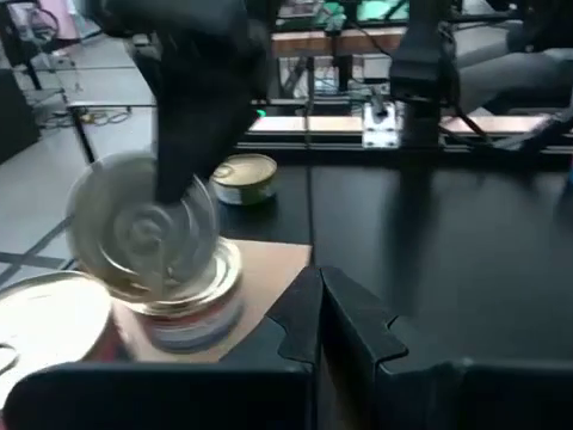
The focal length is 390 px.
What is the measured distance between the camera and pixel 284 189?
52.6 centimetres

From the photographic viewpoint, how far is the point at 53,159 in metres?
2.83

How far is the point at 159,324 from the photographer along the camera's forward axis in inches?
9.74

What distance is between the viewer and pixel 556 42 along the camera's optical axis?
5.339 feet

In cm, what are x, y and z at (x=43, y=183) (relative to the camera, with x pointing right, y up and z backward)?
(-158.3, 20.6, -250.6)

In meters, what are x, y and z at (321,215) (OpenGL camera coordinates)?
(0.042, -0.001, -0.468)

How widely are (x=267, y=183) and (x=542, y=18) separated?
67.54 inches

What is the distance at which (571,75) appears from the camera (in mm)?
1626

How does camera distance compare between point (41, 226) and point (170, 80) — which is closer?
point (170, 80)

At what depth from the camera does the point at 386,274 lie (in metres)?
0.38

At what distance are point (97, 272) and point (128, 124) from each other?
3.48m

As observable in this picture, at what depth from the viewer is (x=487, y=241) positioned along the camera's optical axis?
15.80 inches

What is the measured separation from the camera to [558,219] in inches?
16.55

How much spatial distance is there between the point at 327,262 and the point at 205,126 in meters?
0.23

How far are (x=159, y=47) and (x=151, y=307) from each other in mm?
157

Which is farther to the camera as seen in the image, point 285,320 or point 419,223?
point 419,223

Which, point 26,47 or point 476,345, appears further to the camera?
point 26,47

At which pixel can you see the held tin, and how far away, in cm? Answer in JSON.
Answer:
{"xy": [143, 233], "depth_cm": 23.4}
